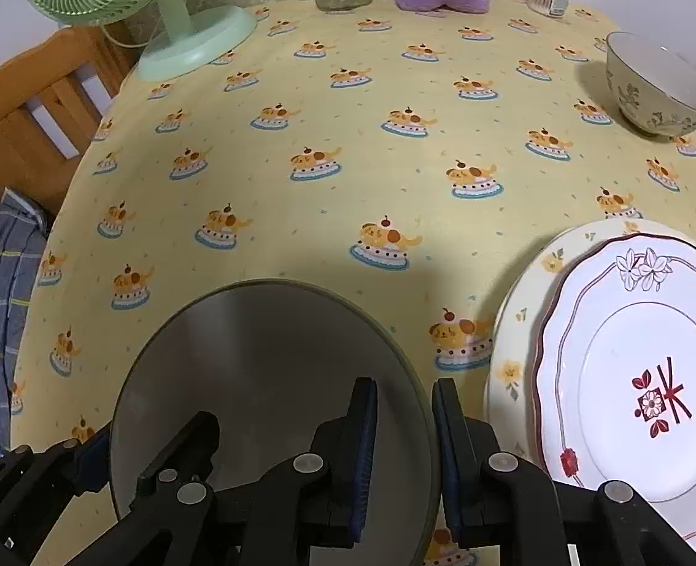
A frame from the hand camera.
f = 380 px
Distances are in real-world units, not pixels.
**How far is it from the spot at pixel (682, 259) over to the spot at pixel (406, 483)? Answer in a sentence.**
The vector from the spot at pixel (682, 259) to the spot at pixel (406, 483) has a length of 195 mm.

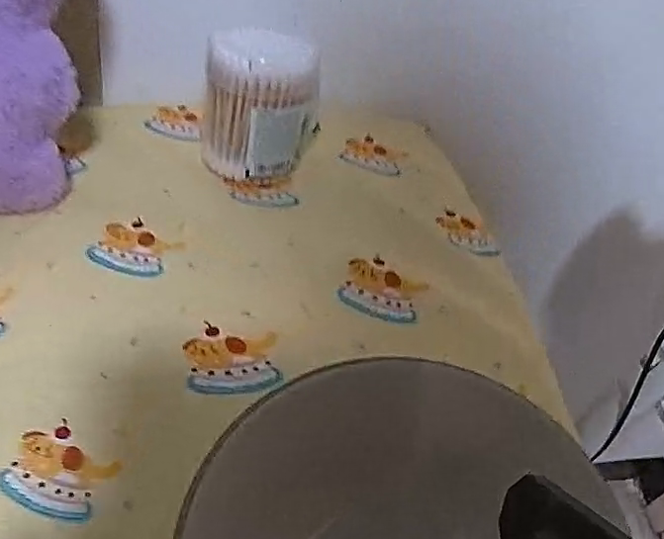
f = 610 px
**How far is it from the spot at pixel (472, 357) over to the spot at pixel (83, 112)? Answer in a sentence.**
The vector from the spot at pixel (472, 357) to the spot at pixel (83, 112) has a length of 264 mm.

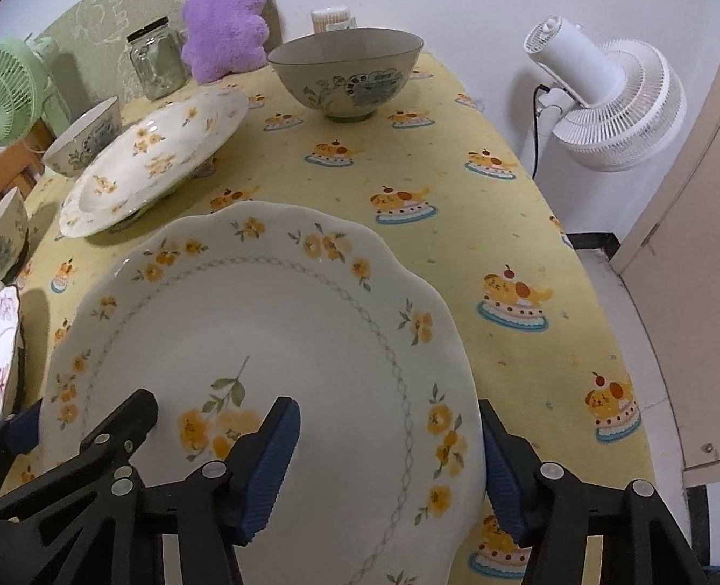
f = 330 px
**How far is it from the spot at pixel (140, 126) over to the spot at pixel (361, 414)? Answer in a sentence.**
The vector from the spot at pixel (140, 126) to the spot at pixel (361, 414) has a length of 374 mm.

